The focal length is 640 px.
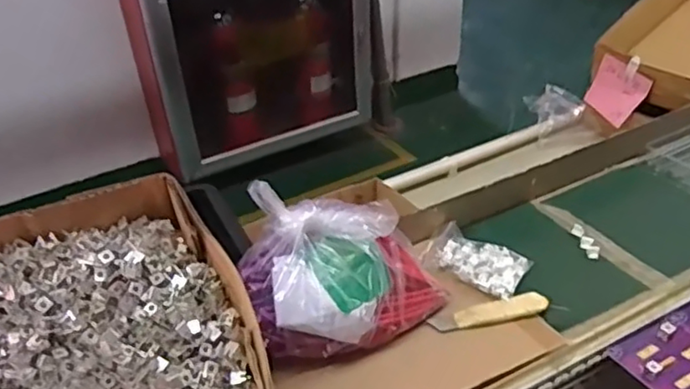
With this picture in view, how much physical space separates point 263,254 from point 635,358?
13.47 inches

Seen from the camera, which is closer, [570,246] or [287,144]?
[570,246]

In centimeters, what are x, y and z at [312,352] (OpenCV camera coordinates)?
(-2.9, 13.9, 54.5)

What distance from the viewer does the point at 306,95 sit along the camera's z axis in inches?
93.77

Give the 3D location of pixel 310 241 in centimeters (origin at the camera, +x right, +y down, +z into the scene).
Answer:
(-3.1, 4.2, 55.0)

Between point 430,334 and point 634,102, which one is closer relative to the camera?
point 430,334

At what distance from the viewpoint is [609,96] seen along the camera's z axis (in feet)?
3.44

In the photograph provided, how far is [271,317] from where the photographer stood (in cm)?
54.4

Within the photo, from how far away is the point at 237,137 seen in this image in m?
2.40

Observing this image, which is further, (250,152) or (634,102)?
(250,152)

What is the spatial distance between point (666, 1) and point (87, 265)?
1.04m

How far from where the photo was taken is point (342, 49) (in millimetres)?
2297

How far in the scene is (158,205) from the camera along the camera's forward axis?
1.913ft

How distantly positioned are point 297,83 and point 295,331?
6.258 feet

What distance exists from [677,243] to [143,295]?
71.9cm

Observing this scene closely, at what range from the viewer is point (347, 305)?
0.53 metres

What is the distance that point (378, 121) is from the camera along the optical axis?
272.5 centimetres

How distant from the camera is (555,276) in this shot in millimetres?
640

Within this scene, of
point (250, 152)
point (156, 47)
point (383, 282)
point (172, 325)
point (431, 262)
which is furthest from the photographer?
point (250, 152)

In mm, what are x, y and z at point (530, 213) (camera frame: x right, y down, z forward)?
(210, 24, 734)

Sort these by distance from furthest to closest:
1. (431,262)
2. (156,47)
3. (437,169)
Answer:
(156,47), (437,169), (431,262)

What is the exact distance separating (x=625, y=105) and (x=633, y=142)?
0.27 meters

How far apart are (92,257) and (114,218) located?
0.06 m
